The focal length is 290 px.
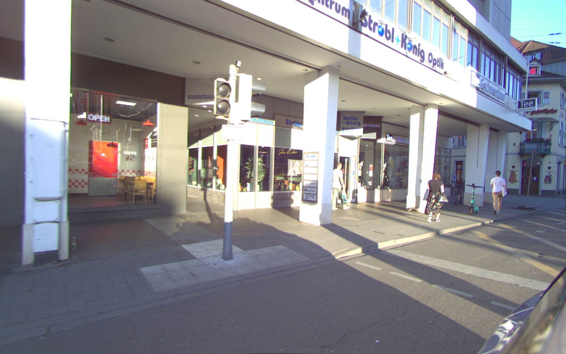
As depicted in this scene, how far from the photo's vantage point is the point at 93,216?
7.66 meters

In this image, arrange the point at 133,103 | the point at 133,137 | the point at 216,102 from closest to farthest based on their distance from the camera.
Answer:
the point at 216,102, the point at 133,103, the point at 133,137

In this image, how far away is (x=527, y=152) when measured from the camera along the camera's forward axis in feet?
88.1

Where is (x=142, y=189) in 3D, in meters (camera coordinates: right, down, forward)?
(-4.52, 0.50, 9.69)

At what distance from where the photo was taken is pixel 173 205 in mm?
8922

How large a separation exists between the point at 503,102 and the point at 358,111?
6.81 metres

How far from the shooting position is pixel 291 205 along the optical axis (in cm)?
1172

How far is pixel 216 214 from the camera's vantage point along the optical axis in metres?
8.83

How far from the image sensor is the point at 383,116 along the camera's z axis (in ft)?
46.4

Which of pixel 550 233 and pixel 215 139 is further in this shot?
pixel 215 139

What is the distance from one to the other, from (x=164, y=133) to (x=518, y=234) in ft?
34.1

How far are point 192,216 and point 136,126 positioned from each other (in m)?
5.17

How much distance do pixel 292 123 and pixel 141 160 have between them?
6640 millimetres

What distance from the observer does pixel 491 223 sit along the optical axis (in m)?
10.2

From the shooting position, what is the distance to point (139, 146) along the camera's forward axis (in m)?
12.7

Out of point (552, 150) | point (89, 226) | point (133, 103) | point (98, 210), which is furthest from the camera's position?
point (552, 150)

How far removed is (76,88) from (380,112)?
12174 millimetres

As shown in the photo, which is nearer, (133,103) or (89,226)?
(89,226)

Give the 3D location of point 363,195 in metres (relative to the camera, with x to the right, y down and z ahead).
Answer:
(4.22, 1.03, 14.66)

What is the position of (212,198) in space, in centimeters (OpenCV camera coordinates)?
(-265, 98, 1167)

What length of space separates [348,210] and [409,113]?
5967 millimetres

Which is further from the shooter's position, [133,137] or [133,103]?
[133,137]

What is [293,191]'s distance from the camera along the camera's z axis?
38.8 ft
